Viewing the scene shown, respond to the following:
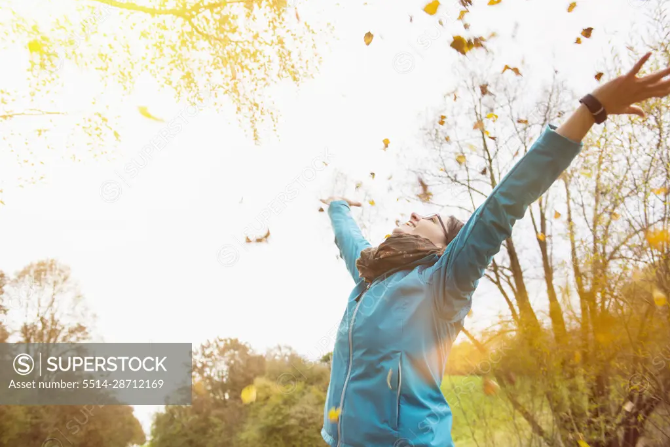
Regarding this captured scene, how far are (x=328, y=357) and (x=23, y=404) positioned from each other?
25.8 feet

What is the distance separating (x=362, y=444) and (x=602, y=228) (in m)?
5.95

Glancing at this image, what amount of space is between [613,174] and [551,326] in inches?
97.2

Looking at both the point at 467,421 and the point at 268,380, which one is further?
the point at 268,380

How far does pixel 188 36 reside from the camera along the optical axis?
19.2 ft

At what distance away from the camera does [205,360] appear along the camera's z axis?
1217 centimetres

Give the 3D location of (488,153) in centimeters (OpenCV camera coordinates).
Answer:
(270, -123, 732)

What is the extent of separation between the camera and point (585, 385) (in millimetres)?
5982

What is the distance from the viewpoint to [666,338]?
16.3ft

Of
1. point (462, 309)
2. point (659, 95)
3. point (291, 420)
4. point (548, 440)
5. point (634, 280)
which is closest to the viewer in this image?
point (659, 95)

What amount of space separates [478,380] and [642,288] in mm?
2925

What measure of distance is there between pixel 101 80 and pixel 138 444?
11.1 m

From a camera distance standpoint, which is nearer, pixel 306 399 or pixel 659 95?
pixel 659 95

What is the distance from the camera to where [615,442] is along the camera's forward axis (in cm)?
556

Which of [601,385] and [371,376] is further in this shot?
[601,385]

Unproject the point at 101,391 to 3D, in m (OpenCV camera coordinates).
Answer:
(-6.45, 4.64, 11.50)

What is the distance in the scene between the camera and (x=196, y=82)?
639 centimetres

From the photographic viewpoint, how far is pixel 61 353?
1122 centimetres

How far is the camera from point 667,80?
122 cm

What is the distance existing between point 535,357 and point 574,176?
9.33 ft

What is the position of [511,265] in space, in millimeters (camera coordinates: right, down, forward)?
(3131, 740, 7392)

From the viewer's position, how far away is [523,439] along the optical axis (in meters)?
6.82

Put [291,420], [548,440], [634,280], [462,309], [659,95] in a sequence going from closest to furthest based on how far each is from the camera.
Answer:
[659,95] → [462,309] → [634,280] → [548,440] → [291,420]
